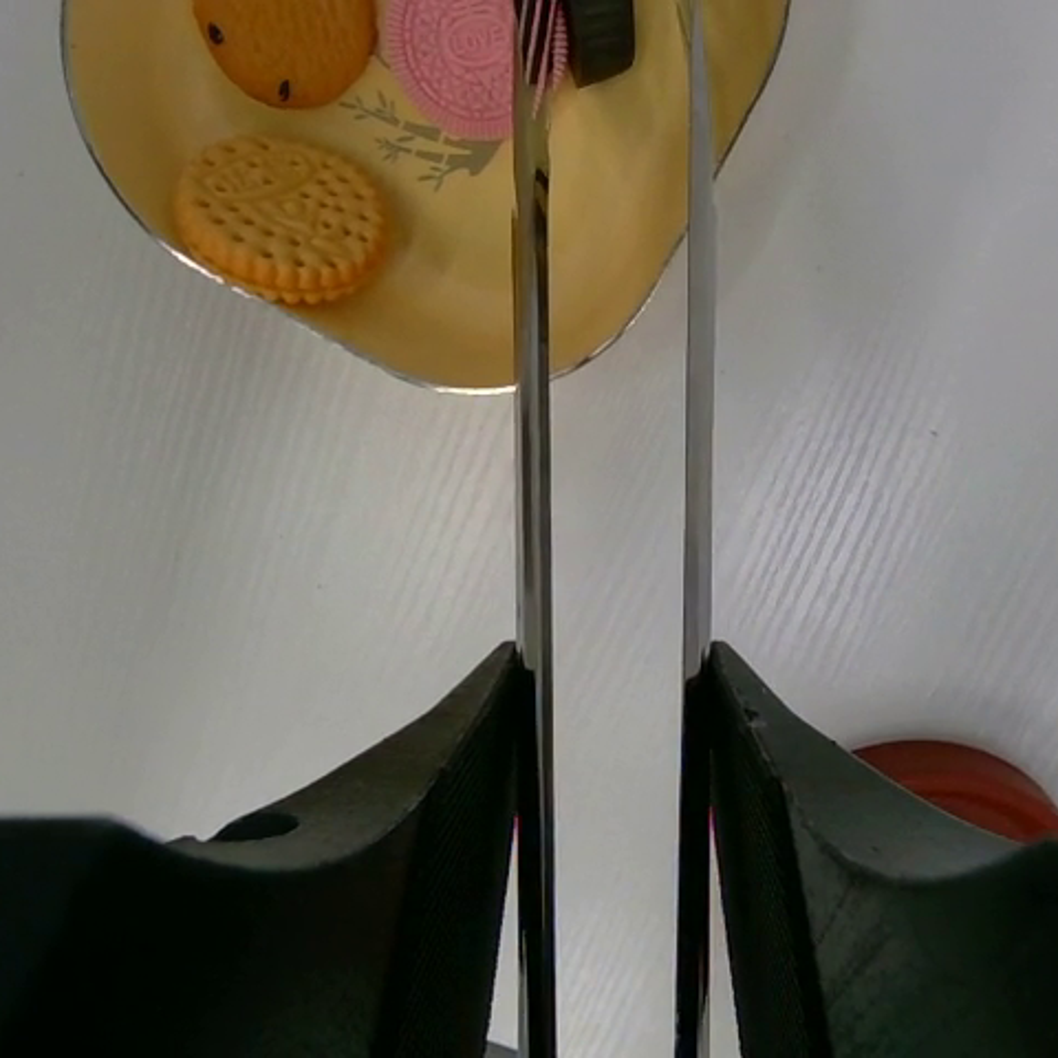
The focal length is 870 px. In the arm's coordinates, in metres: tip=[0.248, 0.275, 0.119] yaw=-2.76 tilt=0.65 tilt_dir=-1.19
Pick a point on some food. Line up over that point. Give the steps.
Food: at (292, 54)
Going straight down, the gripper lands at: (615, 526)
Error right in the picture ≈ -0.078 m
Error up in the picture ≈ 0.119 m
Picture right, in the arm's axes = (cos(yaw), sin(yaw)) = (cos(-2.76), sin(-2.76)) = (-0.928, -0.372)
Picture up, in the arm's axes = (-sin(yaw), cos(yaw)) = (0.372, -0.928)
Move = error right × picture right + error up × picture up = -0.078 × (-0.928, -0.372) + 0.119 × (0.372, -0.928) = (0.117, -0.081) m
Target = tip + move = (0.248, 0.275) + (0.117, -0.081) = (0.365, 0.194) m
Distance to move = √(0.117² + (-0.081)²) = 0.142 m
Lined up before moving (within 0.02 m)? 0.142 ≥ 0.02, so no
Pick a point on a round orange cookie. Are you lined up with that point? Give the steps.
Round orange cookie: at (283, 219)
Going straight down, the gripper lands at: (615, 526)
Error right in the picture ≈ -0.077 m
Error up in the picture ≈ 0.079 m
Picture right, in the arm's axes = (cos(yaw), sin(yaw)) = (cos(-2.76), sin(-2.76)) = (-0.928, -0.372)
Picture up, in the arm's axes = (-sin(yaw), cos(yaw)) = (0.372, -0.928)
Move = error right × picture right + error up × picture up = -0.077 × (-0.928, -0.372) + 0.079 × (0.372, -0.928) = (0.101, -0.045) m
Target = tip + move = (0.248, 0.275) + (0.101, -0.045) = (0.349, 0.230) m
Distance to move = √(0.101² + (-0.045)²) = 0.111 m
Lined up (within 0.02 m)? 0.111 ≥ 0.02, so no
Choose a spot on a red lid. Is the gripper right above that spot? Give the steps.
Red lid: at (964, 781)
Going straight down, the gripper lands at: (615, 526)
Error right in the picture ≈ 0.104 m
Error up in the picture ≈ -0.075 m
Picture right, in the arm's axes = (cos(yaw), sin(yaw)) = (cos(-2.76), sin(-2.76)) = (-0.928, -0.372)
Picture up, in the arm's axes = (-sin(yaw), cos(yaw)) = (0.372, -0.928)
Move = error right × picture right + error up × picture up = 0.104 × (-0.928, -0.372) + (-0.075) × (0.372, -0.928) = (-0.124, 0.031) m
Target = tip + move = (0.248, 0.275) + (-0.124, 0.031) = (0.124, 0.306) m
Distance to move = √((-0.124)² + 0.031²) = 0.128 m
Lined up (within 0.02 m)? 0.128 ≥ 0.02, so no
